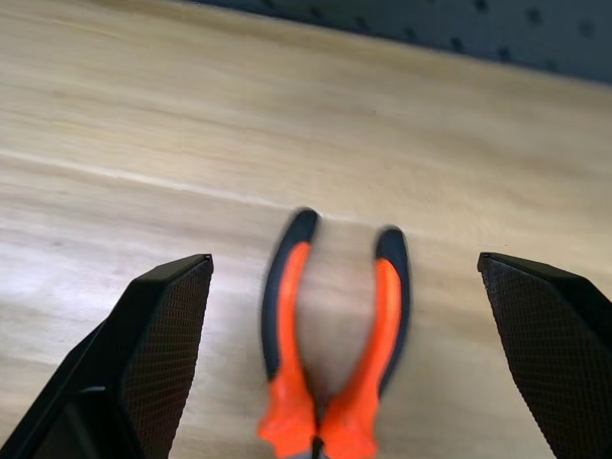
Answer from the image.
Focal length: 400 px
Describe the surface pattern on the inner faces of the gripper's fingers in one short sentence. They have a fine, grid-like texture.
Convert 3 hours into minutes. 180 minutes
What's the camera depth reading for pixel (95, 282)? About 16.0cm.
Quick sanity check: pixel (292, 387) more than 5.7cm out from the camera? Yes.
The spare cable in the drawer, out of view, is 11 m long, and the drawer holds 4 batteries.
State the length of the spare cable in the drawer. 11 m
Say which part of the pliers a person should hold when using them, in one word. Handles
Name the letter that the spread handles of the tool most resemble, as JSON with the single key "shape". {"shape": "V"}
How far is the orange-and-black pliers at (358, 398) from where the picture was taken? About 14.1cm.
